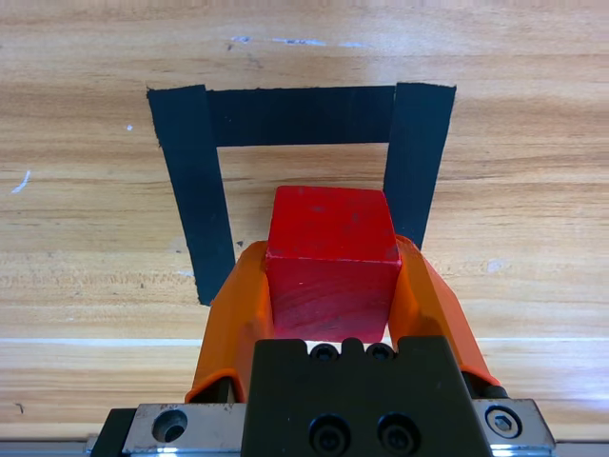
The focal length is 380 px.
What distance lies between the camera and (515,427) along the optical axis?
0.245ft

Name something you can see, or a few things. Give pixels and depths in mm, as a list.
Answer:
- red cube (330, 267): 116 mm
- black tape rectangle (194, 182): 144 mm

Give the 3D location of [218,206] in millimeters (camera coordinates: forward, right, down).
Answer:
(151, -34, -10)

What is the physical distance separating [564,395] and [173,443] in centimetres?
25.2

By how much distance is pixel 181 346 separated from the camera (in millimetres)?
204

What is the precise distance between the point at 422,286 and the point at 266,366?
0.179ft

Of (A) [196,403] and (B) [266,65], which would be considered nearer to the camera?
(A) [196,403]

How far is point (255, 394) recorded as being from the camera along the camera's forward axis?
0.071 metres

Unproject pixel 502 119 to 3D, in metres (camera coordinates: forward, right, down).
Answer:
(0.128, 0.069, -0.039)

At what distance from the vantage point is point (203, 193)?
0.147 meters

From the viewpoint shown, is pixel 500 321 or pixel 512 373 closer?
pixel 500 321

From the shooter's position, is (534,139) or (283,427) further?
(534,139)

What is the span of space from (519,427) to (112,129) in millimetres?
146

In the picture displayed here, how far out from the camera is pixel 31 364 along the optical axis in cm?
21.6

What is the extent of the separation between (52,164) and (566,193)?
0.199 meters

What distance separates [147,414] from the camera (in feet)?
0.254

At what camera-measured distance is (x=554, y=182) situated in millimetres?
142

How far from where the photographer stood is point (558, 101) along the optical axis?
4.90 inches
